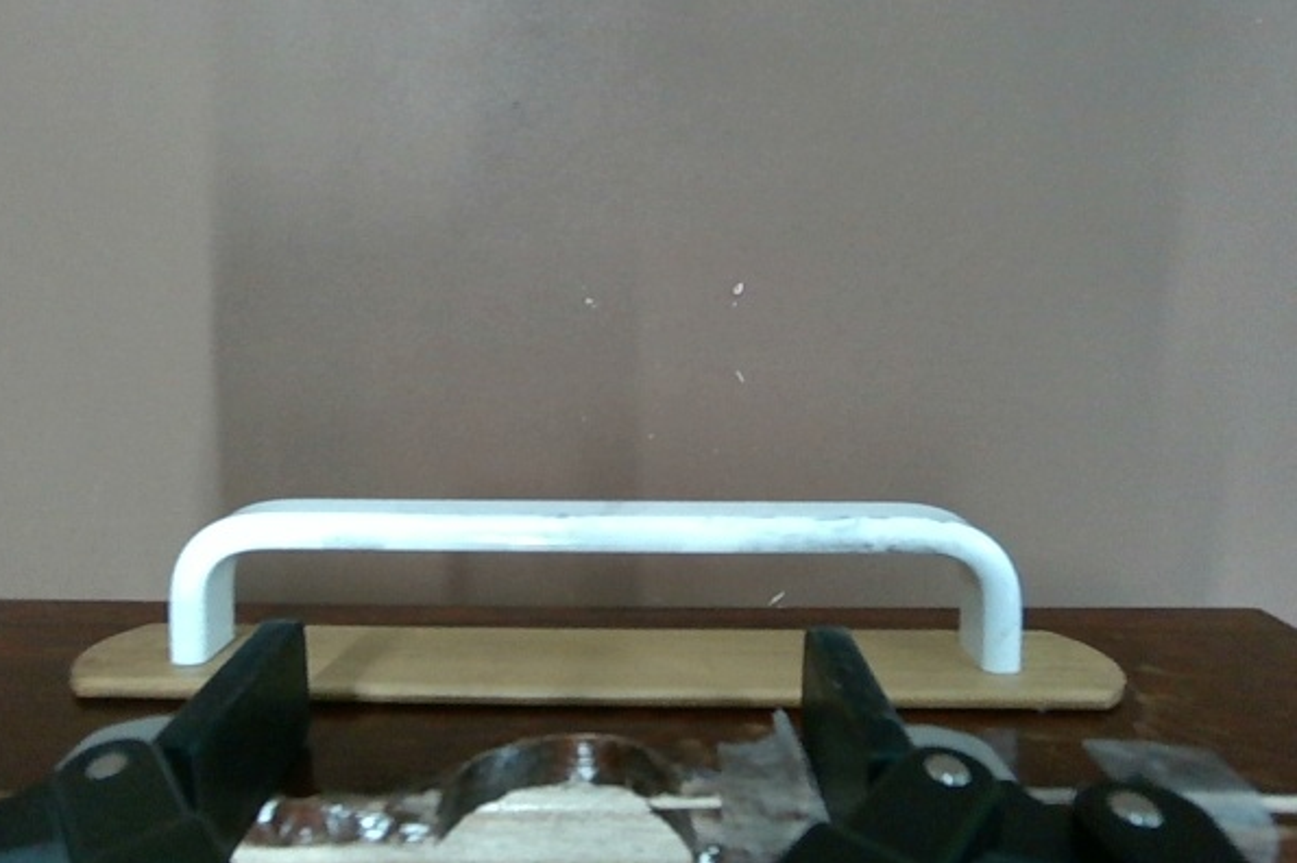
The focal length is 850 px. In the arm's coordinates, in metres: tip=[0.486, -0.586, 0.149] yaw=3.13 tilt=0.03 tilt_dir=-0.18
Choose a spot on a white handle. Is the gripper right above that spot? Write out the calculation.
White handle: at (596, 528)
Where the gripper would land: (592, 482)
Gap right in the picture: about 0.008 m
Gap up in the picture: about 0.019 m, after correcting for the viewing angle (in raw pixels, the point is below the landing spot)
Picture right, in the arm's axes = (cos(yaw), sin(yaw)) = (cos(3.13), sin(3.13)) = (-1.000, 0.012)
Picture up, in the arm's axes = (-sin(yaw), cos(yaw)) = (-0.012, -1.000)
Move = gap right * picture right + gap up * picture up = 0.008 * (-1.000, 0.012) + 0.019 * (-0.012, -1.000) = (-0.008, -0.019) m
Goal = tip + move = (0.486, -0.586) + (-0.008, -0.019) = (0.478, -0.605) m
Distance to move = sqrt((-0.008)^2 + (-0.019)^2) = 0.021 m
Lined up (within 0.02 m)? 0.021 >= 0.02, so no
